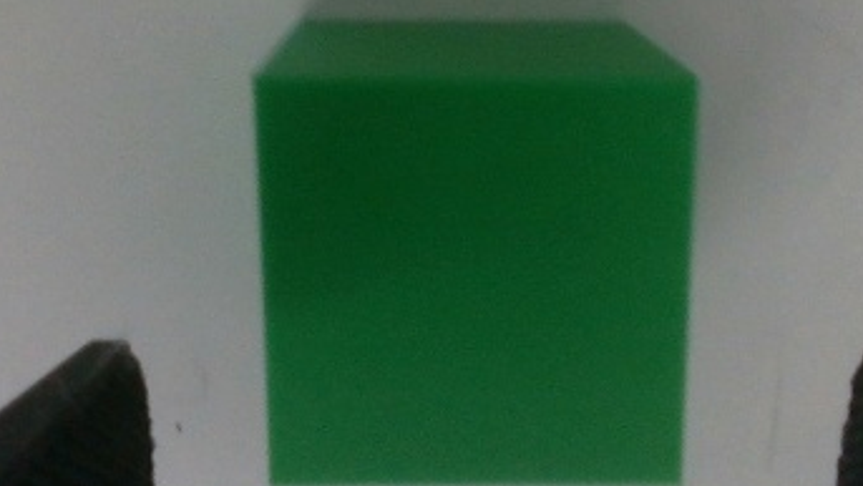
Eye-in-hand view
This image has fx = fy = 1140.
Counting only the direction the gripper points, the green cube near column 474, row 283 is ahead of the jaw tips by 2.5cm.
